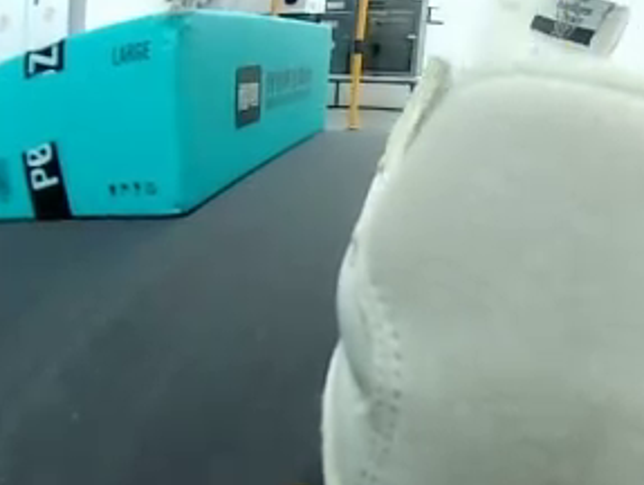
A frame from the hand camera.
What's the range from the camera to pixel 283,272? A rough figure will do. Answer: 27 cm.
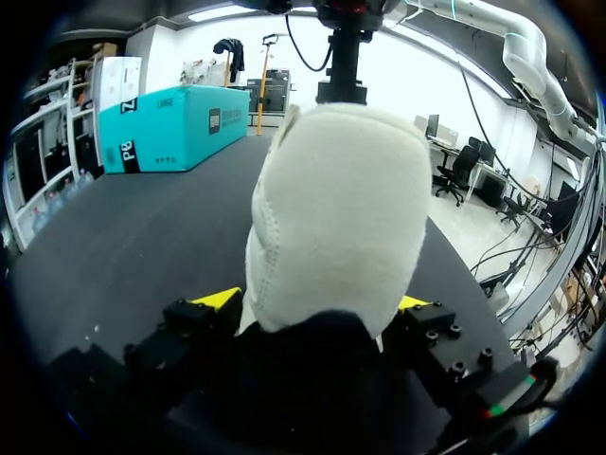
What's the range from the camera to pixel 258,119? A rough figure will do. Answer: 215 cm.
